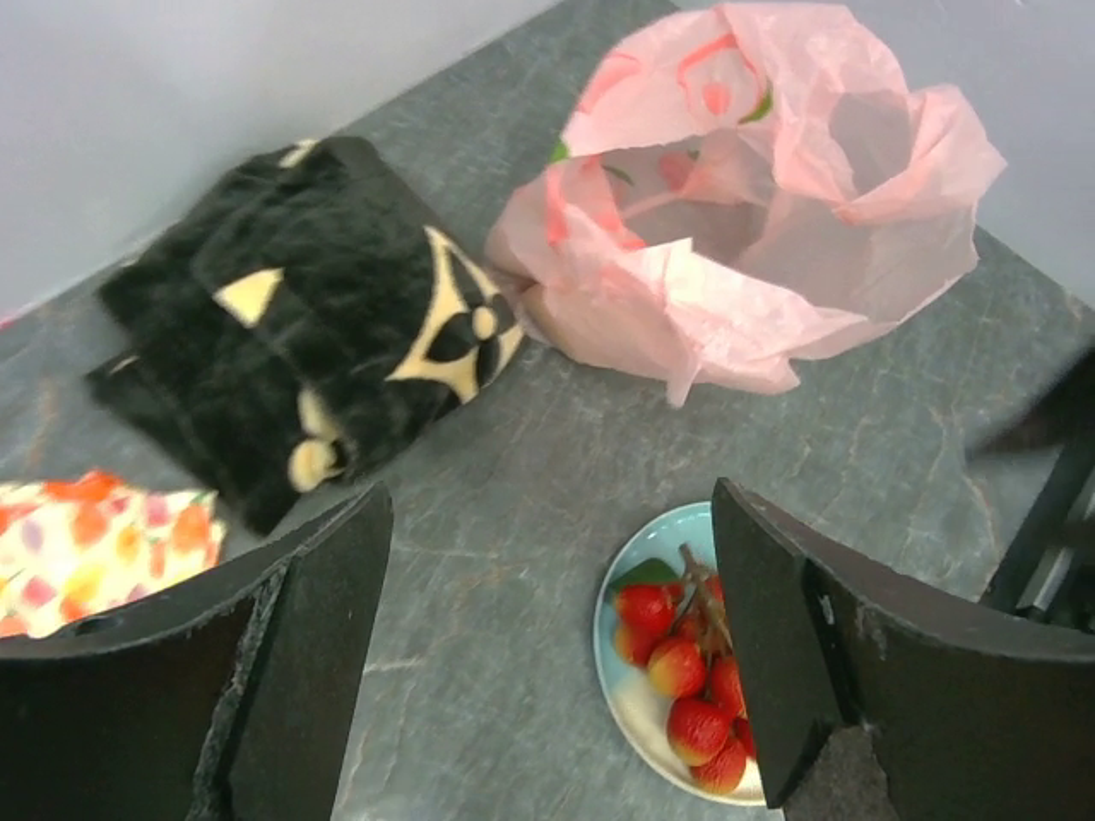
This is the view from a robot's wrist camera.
To fit around the red fruit near (697,727), the fingers should spread 3.7 cm.
Of the pink plastic bag and the black patterned cloth, the one with the larger depth is the pink plastic bag.
The black patterned cloth is approximately 26.8 cm in width.
